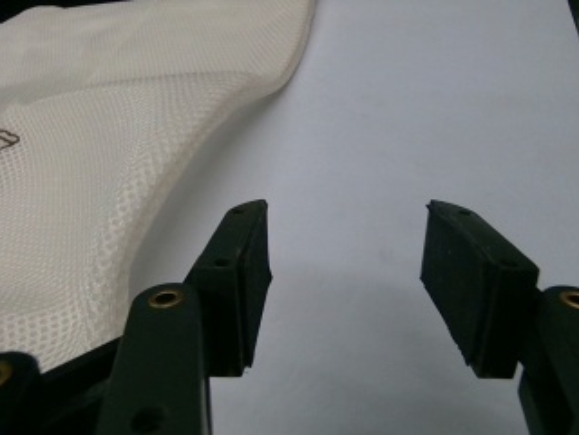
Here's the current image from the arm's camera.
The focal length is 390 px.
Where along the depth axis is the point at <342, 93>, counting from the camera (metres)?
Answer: Approximately 0.256 metres
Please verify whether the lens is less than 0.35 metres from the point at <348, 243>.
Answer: Yes
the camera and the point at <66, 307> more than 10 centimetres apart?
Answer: Yes
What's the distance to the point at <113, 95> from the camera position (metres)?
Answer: Approximately 0.254 metres
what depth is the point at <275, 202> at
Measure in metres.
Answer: Approximately 0.206 metres
